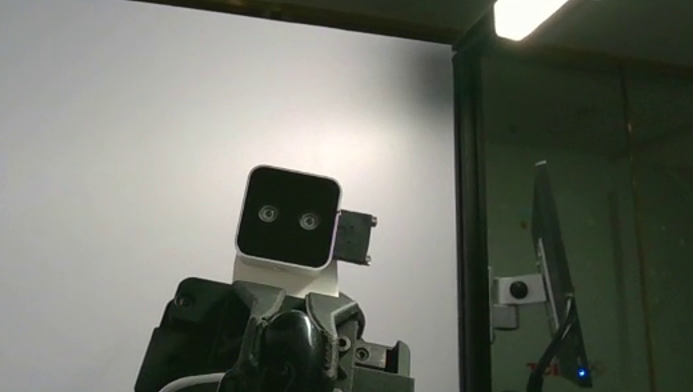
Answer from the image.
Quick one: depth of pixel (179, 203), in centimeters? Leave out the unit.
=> 68.9
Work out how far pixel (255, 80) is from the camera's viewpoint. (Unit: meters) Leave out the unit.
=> 0.758
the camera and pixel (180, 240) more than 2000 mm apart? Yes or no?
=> No
